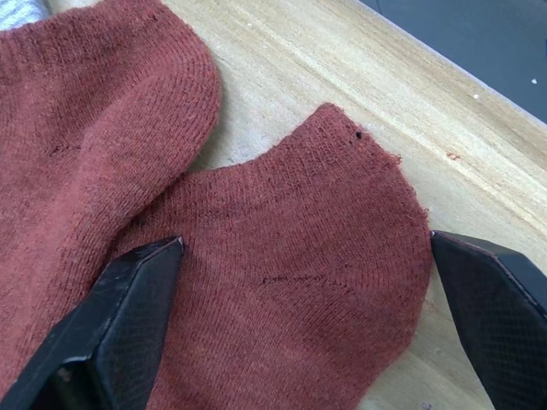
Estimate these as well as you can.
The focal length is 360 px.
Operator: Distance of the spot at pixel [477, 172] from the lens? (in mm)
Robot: 108mm
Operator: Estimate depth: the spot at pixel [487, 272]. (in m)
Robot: 0.075m
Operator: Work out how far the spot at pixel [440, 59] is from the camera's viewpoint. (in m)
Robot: 0.112m
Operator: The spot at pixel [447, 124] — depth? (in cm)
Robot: 10.9cm
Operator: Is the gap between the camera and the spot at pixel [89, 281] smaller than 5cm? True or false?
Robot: false
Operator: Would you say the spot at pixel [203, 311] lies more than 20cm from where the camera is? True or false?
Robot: false
